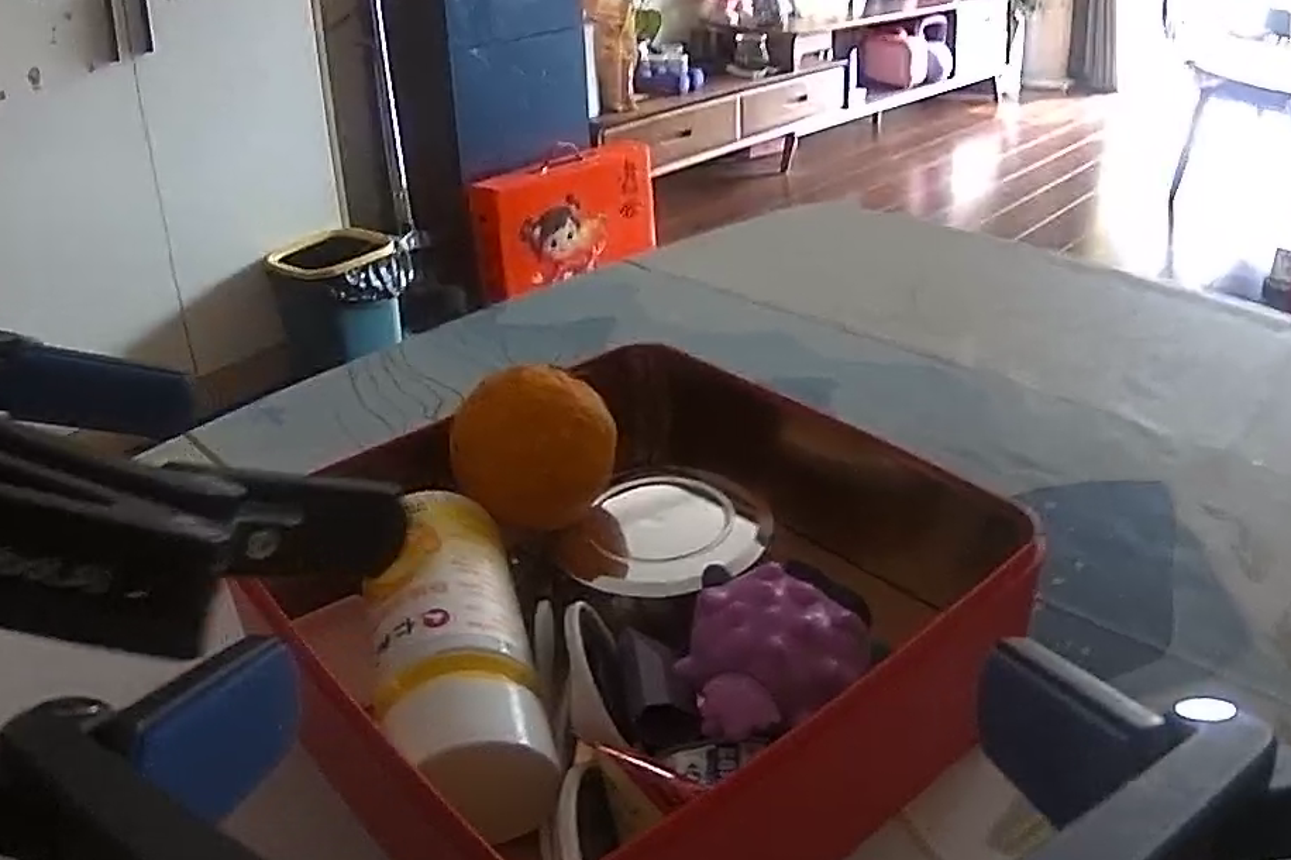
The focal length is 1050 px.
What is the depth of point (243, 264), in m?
2.057
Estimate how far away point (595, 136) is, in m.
2.664
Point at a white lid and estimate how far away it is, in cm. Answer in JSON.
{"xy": [472, 733], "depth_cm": 24.2}
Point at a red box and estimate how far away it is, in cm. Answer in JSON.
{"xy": [582, 212], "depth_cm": 251.4}
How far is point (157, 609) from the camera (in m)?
0.143
